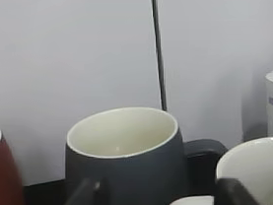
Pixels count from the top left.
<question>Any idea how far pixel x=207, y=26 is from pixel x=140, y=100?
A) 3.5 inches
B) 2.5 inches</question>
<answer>A</answer>
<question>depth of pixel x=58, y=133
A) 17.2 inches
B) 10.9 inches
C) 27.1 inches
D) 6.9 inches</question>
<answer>A</answer>
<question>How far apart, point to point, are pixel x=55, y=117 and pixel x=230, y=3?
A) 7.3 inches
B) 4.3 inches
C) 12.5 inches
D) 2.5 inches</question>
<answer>A</answer>
